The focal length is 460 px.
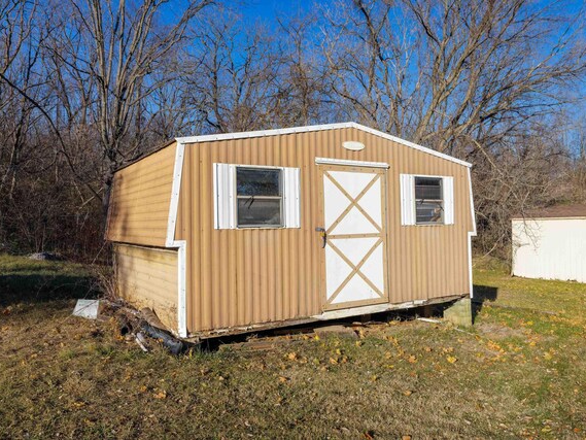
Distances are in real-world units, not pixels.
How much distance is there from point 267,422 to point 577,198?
29.2 m

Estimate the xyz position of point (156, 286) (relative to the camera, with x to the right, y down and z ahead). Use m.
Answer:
(-2.05, 1.00, 6.89)

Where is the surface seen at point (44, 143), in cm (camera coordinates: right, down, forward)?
(-1001, -307, 1860)

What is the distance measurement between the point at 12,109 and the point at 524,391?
20.0 metres

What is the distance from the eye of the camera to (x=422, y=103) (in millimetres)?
21339

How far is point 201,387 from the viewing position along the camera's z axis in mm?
4945

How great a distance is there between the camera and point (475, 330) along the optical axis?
8.39m

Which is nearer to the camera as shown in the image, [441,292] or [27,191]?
[441,292]

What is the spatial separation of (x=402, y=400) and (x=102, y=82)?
13.8 metres

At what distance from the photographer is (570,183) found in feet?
89.7

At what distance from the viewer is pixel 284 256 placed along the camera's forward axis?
661cm

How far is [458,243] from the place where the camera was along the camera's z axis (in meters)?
8.77

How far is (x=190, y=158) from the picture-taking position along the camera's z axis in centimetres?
588

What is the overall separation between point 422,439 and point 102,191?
49.1ft

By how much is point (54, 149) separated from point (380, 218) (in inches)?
619

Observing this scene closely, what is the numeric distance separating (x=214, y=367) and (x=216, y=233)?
168 cm

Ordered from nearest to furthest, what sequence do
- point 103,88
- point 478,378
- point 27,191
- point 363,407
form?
1. point 363,407
2. point 478,378
3. point 103,88
4. point 27,191

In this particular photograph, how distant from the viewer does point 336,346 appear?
6.71 metres

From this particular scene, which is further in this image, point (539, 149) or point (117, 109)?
point (539, 149)

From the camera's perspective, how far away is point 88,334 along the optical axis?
22.4 feet

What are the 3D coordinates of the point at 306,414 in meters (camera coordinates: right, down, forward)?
(0.13, 1.87, 4.43)

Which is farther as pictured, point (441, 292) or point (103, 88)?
point (103, 88)

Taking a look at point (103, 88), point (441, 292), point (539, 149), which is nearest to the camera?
point (441, 292)
